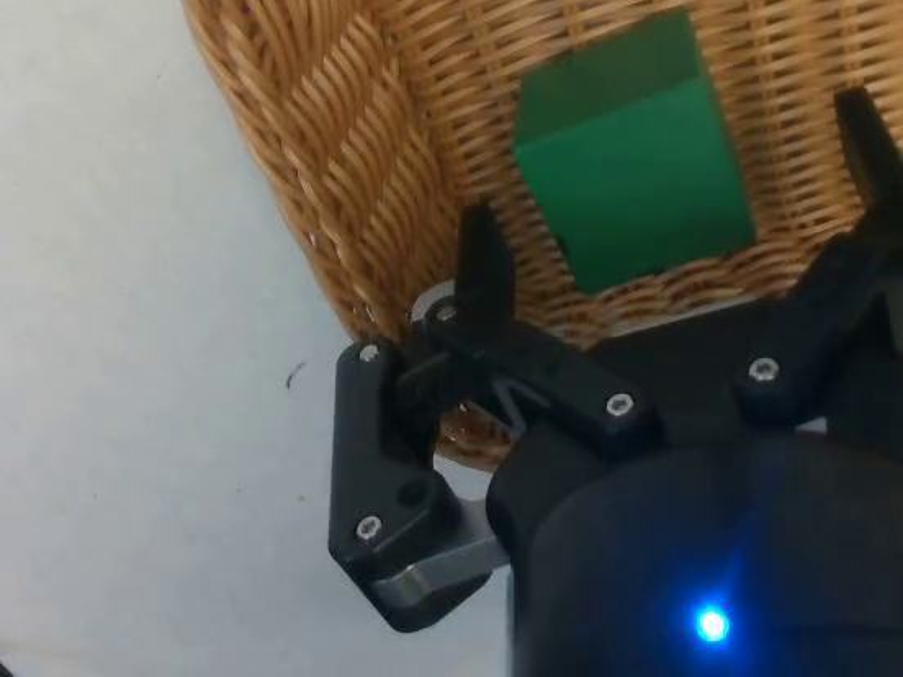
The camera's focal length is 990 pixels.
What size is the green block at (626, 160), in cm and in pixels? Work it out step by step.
True size ≈ 6.8 cm
Edge pixels: (588, 45), (664, 270)
Apparent size = √((664 − 588)² + (270 − 45)²) = 237 px
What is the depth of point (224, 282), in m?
0.36
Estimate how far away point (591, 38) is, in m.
0.28
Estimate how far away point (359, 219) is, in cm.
27.6
